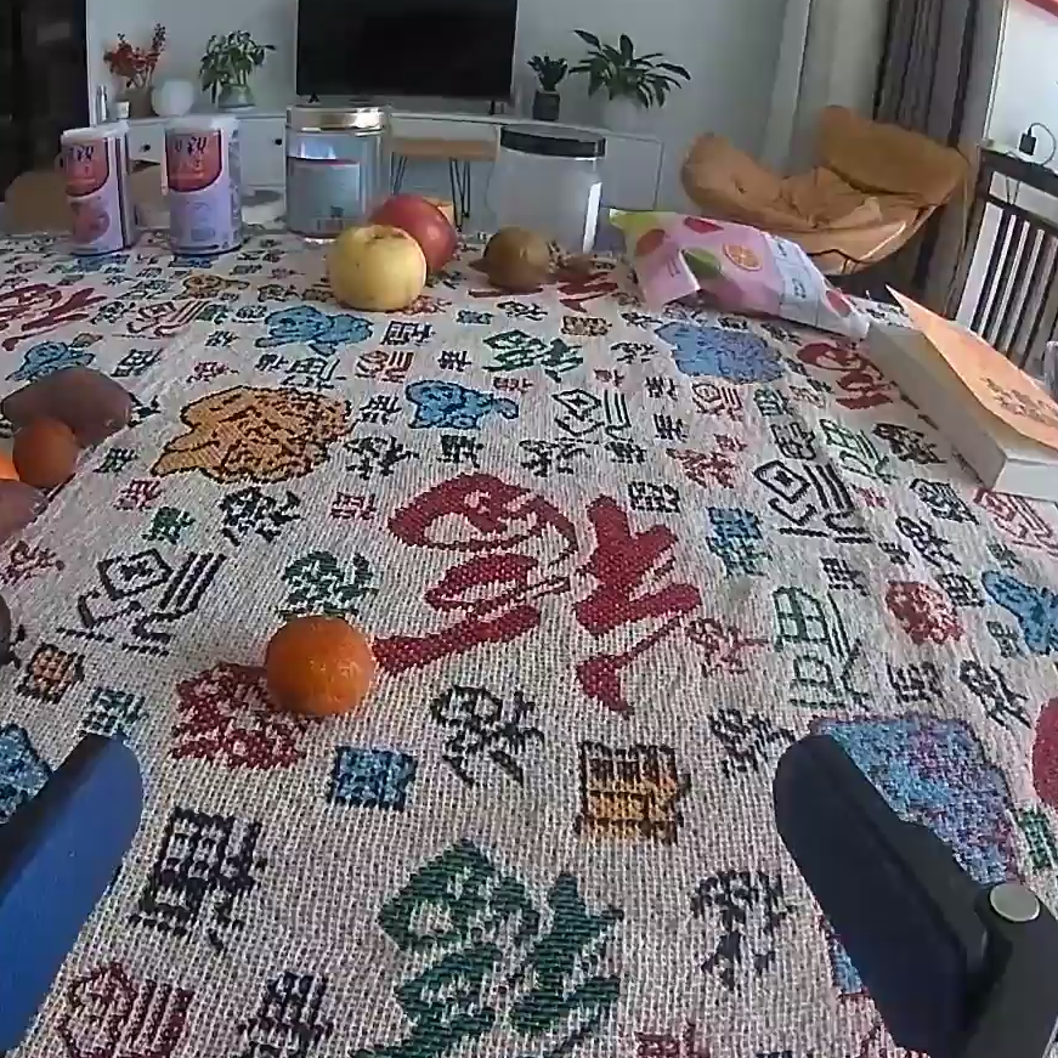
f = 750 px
Operator: Suppose the picture is spun 180°: on which side of the book does the red apple at <412, 214> land, left or right?
Robot: right
Operator: Using pixel coordinates with the origin at the top-left corner, does the brown fruit at <47, 450> have a smaller x value than the yellow apple at <378, 269>?
Robot: yes
Operator: Which side of the snack bag at <742, 269> do I nudge, left or right, so it ends up closer to the middle of the image?
Robot: right
Operator: When painting this scene from back to front, would the red apple at <412, 214> be painted after the brown fruit at <47, 450>?
Robot: no
Operator: Is the snack bag at <742, 269> lost if only the left half of the frame is kept?
Robot: yes
Operator: In a depth map coloured red for near and blue for far, would the brown fruit at <47, 450> be redder than the yellow apple at <378, 269>?
Robot: yes
